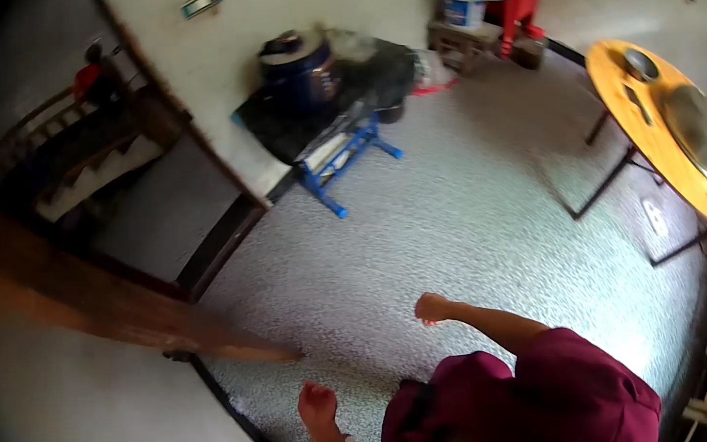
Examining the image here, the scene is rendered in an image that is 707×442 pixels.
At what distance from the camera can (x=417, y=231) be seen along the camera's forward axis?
60.17 inches

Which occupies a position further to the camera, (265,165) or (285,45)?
(265,165)

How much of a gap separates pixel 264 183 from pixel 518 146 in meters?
1.525

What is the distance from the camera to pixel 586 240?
1.262 metres

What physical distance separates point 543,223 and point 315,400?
1.431m

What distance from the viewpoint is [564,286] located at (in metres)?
1.203

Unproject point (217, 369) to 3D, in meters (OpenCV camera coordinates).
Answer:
(-0.807, 0.809, 1.404)

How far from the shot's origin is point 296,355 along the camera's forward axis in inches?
53.88

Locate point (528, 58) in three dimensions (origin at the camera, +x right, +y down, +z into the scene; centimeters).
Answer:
(127.6, -128.7, 173.2)

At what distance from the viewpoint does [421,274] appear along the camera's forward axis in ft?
4.627

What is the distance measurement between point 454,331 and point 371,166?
3.362 feet

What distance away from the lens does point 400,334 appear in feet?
4.294

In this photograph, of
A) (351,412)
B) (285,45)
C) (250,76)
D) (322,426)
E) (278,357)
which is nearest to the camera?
(322,426)

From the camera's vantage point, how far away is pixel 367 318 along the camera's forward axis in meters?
1.363

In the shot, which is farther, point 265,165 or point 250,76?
point 265,165

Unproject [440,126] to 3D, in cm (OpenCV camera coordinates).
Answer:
(53.1, -60.4, 174.8)

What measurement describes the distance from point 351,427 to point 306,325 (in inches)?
22.02

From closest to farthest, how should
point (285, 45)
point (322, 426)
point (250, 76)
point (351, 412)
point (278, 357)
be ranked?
point (322, 426), point (285, 45), point (250, 76), point (351, 412), point (278, 357)

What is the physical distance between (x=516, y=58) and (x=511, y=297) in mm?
1755

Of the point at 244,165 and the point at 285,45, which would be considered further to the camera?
the point at 244,165

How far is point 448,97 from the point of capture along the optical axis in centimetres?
182.4

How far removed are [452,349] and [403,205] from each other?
79.8cm

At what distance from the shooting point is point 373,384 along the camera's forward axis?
4.030ft
